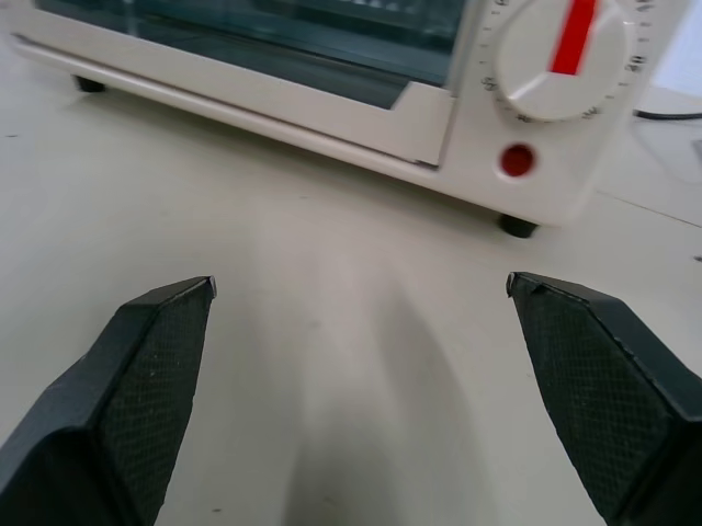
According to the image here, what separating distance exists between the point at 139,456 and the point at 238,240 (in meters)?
0.129

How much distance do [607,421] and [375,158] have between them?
0.148 metres

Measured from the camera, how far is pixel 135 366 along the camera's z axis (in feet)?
0.211

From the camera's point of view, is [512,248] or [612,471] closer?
[612,471]

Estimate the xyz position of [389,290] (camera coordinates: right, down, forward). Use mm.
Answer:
(18, 11, 171)

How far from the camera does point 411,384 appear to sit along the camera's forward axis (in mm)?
137

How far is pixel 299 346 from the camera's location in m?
0.144

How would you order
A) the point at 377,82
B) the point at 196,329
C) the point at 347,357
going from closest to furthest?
the point at 196,329 → the point at 347,357 → the point at 377,82

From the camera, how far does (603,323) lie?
2.75 inches

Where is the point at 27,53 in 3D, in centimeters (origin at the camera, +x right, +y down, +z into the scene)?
(-18.3, -12.1, 24.7)

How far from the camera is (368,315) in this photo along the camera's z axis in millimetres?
158

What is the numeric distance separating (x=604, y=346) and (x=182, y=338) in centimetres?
7.4

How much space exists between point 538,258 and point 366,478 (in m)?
0.132

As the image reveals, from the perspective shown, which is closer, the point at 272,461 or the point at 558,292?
the point at 558,292

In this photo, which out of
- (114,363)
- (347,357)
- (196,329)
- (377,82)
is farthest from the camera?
(377,82)

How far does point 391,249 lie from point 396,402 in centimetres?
7.8

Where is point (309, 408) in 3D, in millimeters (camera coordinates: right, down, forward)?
(-11, 43, 129)

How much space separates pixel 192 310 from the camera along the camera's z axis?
9.0 cm

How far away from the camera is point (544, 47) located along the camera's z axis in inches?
5.69

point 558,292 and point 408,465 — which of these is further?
point 408,465

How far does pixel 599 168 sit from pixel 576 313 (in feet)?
0.377

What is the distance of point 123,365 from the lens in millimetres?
62

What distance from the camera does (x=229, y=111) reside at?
212 millimetres
